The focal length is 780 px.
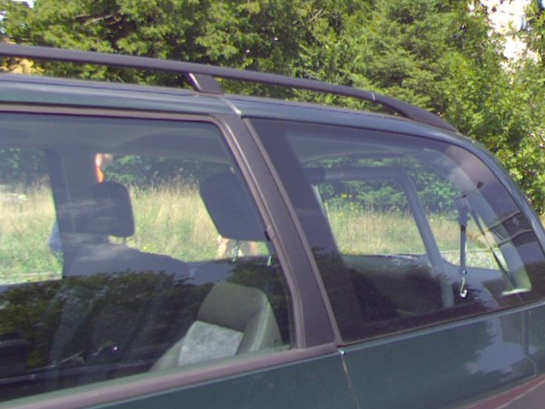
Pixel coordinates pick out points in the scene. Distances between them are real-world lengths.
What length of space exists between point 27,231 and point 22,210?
0.18 ft

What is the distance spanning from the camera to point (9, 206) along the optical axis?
1656mm

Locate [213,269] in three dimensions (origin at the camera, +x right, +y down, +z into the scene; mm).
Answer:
(-227, 251, 3245)

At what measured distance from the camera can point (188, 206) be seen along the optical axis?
172cm

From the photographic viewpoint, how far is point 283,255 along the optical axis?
347 centimetres

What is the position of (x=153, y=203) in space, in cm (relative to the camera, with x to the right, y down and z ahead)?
(-24, 0, 167)

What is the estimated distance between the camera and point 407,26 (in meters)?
19.9

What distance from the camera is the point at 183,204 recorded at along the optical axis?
1679mm

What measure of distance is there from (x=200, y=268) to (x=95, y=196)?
169 cm

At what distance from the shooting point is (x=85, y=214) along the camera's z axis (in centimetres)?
156

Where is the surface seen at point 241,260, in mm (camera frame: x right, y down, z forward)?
(-118, 224, 3354)

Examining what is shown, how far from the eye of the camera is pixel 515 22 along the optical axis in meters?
8.47

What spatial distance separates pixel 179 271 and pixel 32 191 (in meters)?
1.74

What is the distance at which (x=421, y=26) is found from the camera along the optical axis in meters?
19.8

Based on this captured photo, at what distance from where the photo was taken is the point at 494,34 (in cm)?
1820

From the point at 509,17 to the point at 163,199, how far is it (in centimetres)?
772
